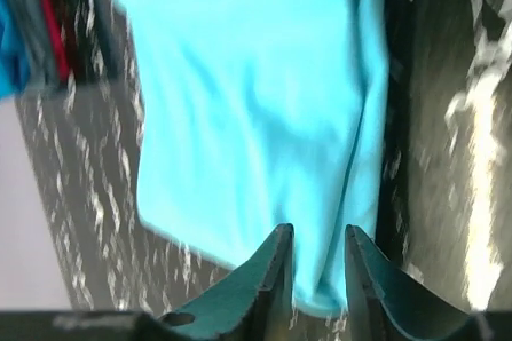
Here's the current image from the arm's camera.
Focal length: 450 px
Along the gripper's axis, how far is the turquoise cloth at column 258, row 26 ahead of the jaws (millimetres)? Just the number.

123

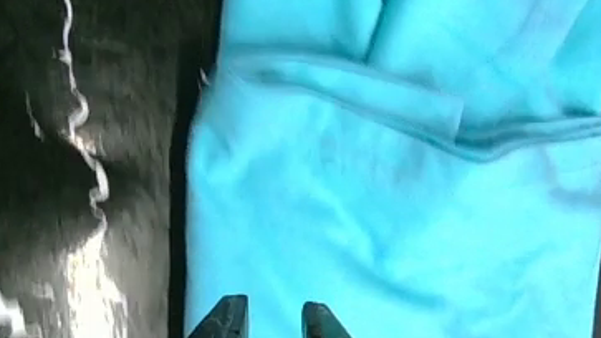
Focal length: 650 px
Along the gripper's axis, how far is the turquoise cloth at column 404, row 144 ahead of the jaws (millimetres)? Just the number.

83

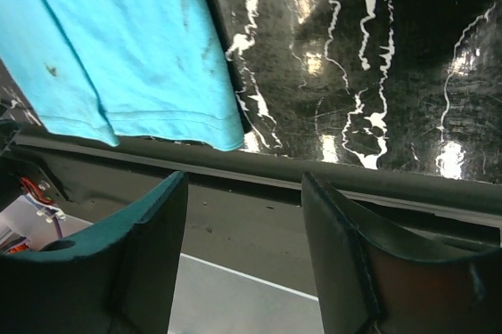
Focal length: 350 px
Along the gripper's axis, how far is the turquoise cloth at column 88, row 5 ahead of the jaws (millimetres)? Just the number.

115

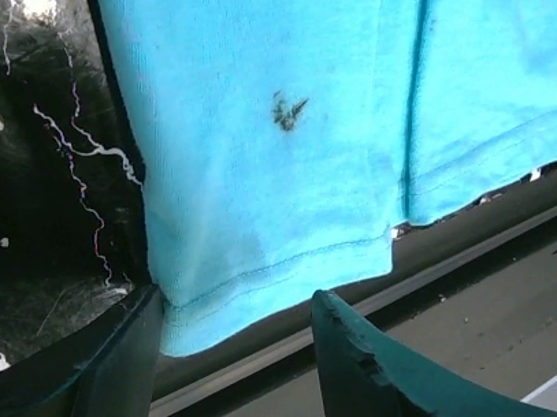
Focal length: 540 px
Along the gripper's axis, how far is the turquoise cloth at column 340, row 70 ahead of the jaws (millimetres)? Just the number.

55

